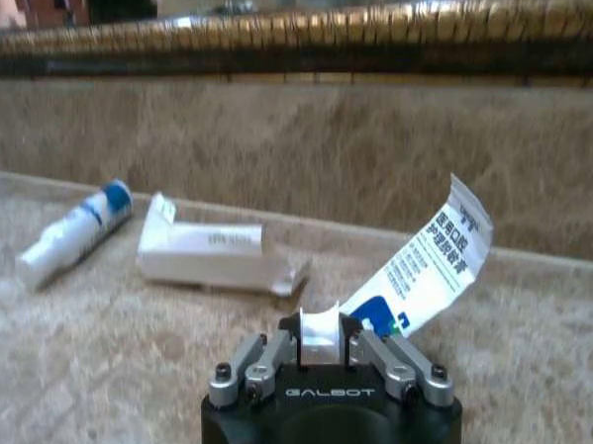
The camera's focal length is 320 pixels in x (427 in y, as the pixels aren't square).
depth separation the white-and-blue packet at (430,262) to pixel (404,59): 3.3 inches.
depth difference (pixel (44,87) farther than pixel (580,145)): 8.7 inches.
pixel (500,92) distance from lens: 11.1 inches.
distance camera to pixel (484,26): 10.5 inches.
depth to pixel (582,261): 11.6 inches.
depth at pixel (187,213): 17.3 inches.
